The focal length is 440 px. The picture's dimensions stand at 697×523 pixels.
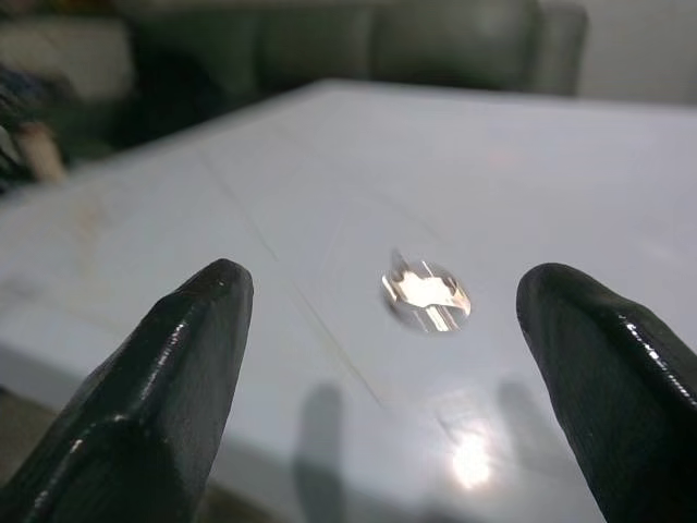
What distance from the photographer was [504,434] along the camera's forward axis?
0.178 metres

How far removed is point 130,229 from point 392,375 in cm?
24.6

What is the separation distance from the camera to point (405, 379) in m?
0.204

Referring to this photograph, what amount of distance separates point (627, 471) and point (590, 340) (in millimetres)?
20

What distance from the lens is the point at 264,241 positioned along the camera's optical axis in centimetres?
32.0

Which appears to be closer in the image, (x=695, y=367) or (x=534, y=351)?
(x=695, y=367)

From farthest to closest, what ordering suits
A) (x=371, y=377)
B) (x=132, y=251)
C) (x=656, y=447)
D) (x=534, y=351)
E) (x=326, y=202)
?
1. (x=326, y=202)
2. (x=132, y=251)
3. (x=371, y=377)
4. (x=534, y=351)
5. (x=656, y=447)

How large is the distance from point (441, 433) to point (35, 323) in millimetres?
226

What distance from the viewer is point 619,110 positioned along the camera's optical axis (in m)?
0.887

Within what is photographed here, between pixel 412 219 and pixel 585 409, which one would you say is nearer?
pixel 585 409

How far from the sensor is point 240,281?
0.096 meters

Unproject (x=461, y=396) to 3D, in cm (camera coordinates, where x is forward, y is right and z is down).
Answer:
(19.5, 5.0, 6.2)

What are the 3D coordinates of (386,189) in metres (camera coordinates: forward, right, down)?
(0.409, 0.035, -0.062)

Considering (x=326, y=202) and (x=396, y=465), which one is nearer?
(x=396, y=465)

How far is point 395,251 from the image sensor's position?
0.306 meters

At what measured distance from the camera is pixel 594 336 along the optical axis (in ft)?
0.240

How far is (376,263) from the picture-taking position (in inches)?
11.46

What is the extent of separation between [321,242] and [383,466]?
0.583ft

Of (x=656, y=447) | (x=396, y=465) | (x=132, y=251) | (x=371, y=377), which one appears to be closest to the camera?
(x=656, y=447)

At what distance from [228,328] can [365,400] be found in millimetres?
124

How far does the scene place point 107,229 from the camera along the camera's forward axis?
343 mm

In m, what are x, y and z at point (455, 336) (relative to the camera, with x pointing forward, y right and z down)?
(0.229, 0.056, 0.041)

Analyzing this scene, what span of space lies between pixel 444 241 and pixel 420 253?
2.6cm
